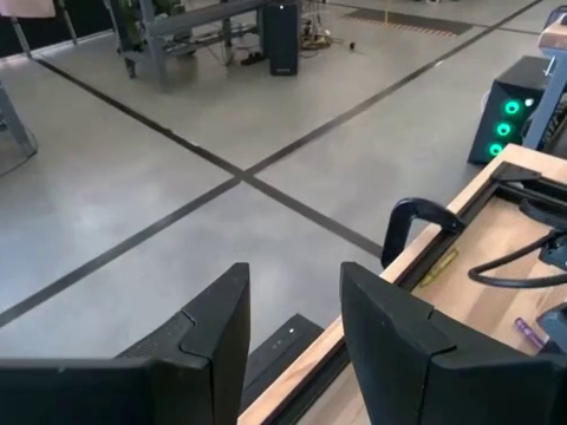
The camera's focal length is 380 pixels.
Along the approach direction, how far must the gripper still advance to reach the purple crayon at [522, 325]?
about 272 mm
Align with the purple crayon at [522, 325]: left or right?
right
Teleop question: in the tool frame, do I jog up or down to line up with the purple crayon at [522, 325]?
down
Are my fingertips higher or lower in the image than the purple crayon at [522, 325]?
higher
